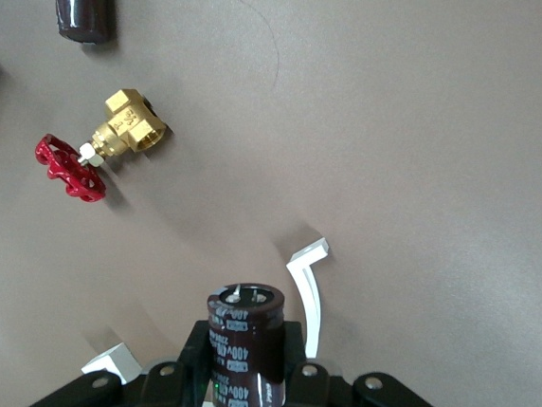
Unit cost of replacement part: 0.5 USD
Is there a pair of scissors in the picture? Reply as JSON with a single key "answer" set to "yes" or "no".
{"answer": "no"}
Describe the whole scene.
A few parts lie spread out on a plain grey surface, including a brass valve with a red wheel, a curved white piece and part of a dark cylinder at the top edge. At the bottom, black gripper parts are on either side of a dark brown cylinder with pale printing. Most of the surface on the right is empty.
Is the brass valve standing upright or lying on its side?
The brass valve is lying on its side.
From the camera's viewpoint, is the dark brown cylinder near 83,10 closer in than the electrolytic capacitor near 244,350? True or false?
false
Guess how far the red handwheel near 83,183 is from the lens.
about 0.232m
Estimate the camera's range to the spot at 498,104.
about 0.220m
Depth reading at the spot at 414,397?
about 0.102m
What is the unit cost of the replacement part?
0.5 USD
